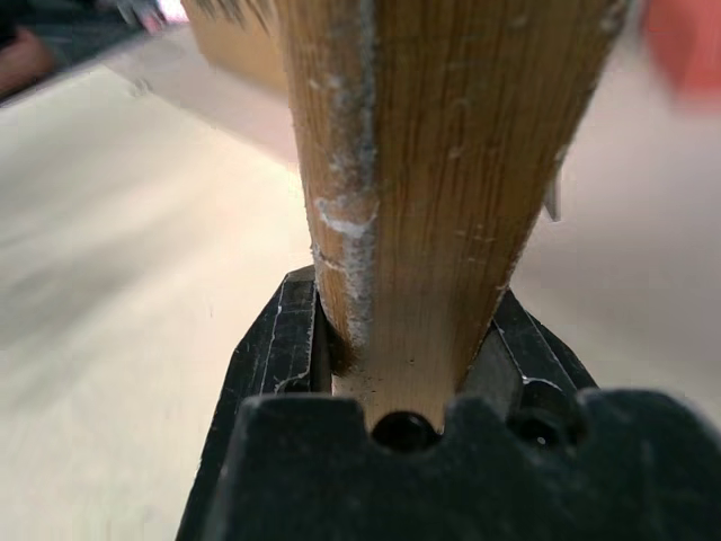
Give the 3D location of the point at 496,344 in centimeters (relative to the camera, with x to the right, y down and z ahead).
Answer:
(2.3, 1.2, 7.2)

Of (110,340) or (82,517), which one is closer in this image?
(82,517)

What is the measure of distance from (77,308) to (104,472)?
0.117m

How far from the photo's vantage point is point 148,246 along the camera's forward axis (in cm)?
30.0

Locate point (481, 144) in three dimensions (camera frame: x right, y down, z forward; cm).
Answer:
(1.7, -1.7, 6.0)

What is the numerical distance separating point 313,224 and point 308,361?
20 mm

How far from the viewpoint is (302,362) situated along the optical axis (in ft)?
0.211

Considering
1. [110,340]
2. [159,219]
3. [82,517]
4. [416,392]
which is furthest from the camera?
[159,219]

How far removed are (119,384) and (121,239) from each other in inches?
5.13

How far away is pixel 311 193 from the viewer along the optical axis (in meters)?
0.065

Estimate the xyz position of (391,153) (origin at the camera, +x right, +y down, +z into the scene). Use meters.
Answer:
(0.005, -0.016, 0.061)

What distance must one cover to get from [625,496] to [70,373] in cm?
25.9

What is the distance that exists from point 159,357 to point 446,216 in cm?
20.7

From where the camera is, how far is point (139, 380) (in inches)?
8.65

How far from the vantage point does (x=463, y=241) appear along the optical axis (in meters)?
0.061

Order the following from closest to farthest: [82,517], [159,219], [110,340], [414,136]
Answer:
[414,136], [82,517], [110,340], [159,219]

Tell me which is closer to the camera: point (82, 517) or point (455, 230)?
point (455, 230)

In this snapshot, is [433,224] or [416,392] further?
[416,392]

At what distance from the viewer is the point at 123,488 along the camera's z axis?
18.4 centimetres

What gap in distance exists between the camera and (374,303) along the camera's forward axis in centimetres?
6.5

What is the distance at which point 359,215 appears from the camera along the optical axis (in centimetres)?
6.4

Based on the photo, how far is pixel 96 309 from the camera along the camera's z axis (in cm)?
26.4
